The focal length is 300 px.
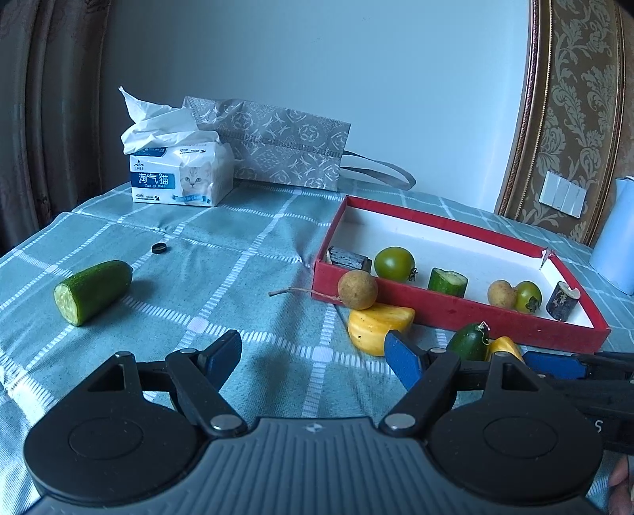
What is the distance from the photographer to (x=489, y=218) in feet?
1.732

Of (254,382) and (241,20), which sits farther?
(241,20)

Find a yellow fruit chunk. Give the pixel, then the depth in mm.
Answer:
(378, 325), 183 mm

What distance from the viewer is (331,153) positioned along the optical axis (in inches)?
18.00

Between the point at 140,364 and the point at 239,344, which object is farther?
the point at 239,344

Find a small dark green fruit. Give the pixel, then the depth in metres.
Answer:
(470, 341), 0.164 metres

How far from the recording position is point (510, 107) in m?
0.551

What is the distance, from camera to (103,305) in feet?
0.575

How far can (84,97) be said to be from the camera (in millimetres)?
615

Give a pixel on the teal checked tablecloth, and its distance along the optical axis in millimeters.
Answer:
[222, 253], 269 millimeters

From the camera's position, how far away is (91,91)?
0.633 metres

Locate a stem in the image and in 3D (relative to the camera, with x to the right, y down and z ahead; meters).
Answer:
(301, 290), at (-0.010, 0.020, 0.235)

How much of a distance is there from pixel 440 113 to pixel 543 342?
638mm

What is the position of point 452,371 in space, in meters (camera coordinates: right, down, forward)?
(0.043, 0.033, 0.081)

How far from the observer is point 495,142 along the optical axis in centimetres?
63.5

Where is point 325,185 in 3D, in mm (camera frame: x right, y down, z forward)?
(18, -122, 451)

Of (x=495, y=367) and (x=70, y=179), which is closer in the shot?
(x=495, y=367)

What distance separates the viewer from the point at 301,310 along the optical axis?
0.218 m

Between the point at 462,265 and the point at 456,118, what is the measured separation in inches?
20.72

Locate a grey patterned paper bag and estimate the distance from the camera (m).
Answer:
(285, 148), 0.451 m

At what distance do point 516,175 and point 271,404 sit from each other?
28.96 inches

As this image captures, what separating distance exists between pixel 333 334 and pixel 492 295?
0.165 m

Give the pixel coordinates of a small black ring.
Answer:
[158, 247]
